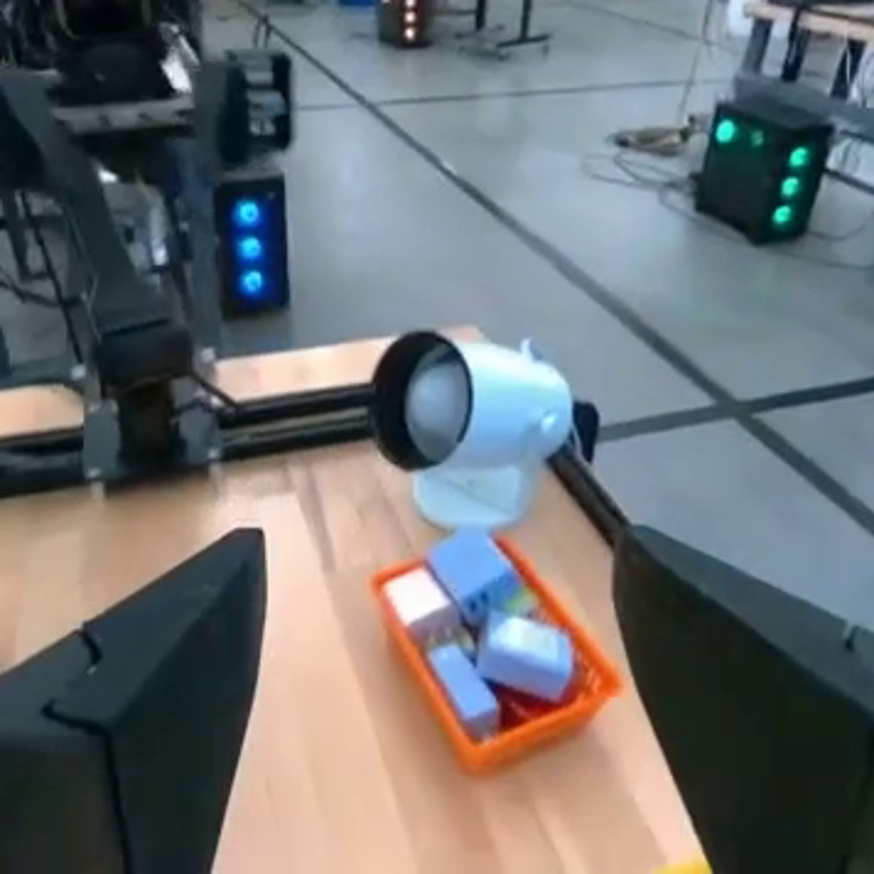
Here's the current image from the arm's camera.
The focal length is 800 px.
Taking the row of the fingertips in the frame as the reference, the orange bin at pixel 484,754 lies below it.
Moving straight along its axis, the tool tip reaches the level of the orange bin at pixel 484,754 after 28.5 centimetres.
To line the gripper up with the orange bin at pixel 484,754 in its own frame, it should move 5.6 centimetres to the right and 29.8 centimetres down.
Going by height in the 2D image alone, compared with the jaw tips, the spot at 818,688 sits lower.
